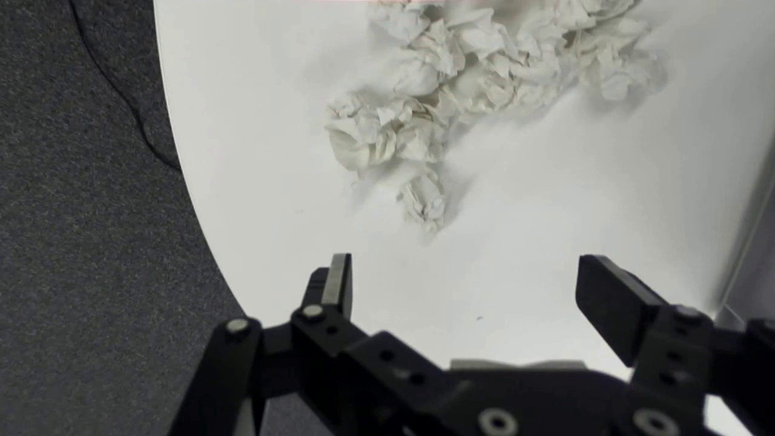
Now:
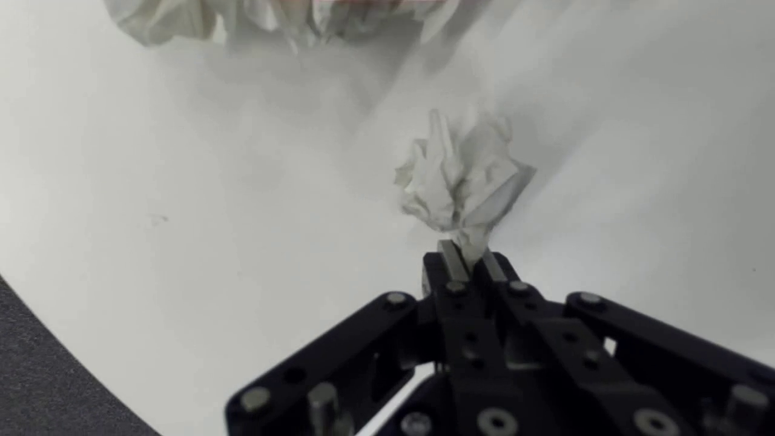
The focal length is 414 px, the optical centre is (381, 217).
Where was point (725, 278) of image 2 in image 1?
[588, 251]
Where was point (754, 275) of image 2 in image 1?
[603, 249]
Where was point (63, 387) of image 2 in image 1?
[76, 333]
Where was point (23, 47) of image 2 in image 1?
[257, 131]
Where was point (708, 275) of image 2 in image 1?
[580, 249]
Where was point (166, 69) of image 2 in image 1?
[320, 142]
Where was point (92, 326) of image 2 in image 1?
[244, 265]
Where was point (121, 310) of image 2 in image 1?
[263, 257]
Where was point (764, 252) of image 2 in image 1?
[607, 238]
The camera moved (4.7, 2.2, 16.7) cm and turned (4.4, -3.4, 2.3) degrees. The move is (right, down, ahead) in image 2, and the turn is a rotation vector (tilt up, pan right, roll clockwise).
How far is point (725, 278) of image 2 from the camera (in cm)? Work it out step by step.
Same point in image 1: (588, 251)
Lens distortion: small
Without the rotation = (588, 251) rotated by (-4.4, 3.4, -2.3) degrees = (624, 276)
Shift in x = 624 − 725 = -101 px
Pixels from centre = 624 − 381 = 243 px
Depth = (focal length × move right − pixels from centre × move ahead) ÷ shift = (414 × 4.7 − 243 × 16.7) ÷ (-101) = (1945.8 − 4058.1) ÷ (-101) = -2112.3 ÷ (-101) = 20.9 cm
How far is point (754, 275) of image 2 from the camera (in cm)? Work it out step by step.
Same point in image 1: (603, 249)
Lens distortion: small
Without the rotation = (603, 249) rotated by (-4.4, 3.4, -2.3) degrees = (640, 273)
Shift in x = 640 − 754 = -114 px
Pixels from centre = 640 − 381 = 259 px
Depth = (focal length × move right − pixels from centre × move ahead) ÷ shift = (414 × 4.7 − 259 × 16.7) ÷ (-114) = (1945.8 − 4325.3) ÷ (-114) = -2379.5 ÷ (-114) = 20.9 cm
